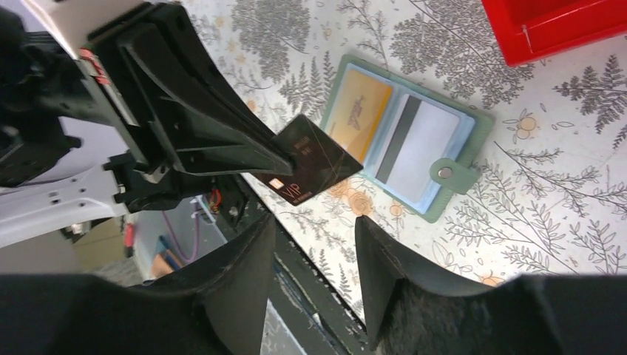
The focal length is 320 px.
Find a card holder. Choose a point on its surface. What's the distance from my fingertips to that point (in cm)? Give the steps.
Where the fingertips would meet: at (314, 220), depth ~ 14.9 cm
Card holder: at (410, 132), depth ~ 28.4 cm
Forward = object depth - fingertip depth = 28.4 - 14.9 = 13.5 cm
Right of the fingertips ~ 8.4 cm
Down from the fingertips ~ -6.1 cm
Total distance = sqrt(forward**2 + right**2 + down**2) = sqrt(13.5**2 + 8.4**2 + (-6.1)**2) = 17.0 cm
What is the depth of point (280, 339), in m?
0.486
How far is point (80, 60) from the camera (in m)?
0.163
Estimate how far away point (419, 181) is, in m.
0.288
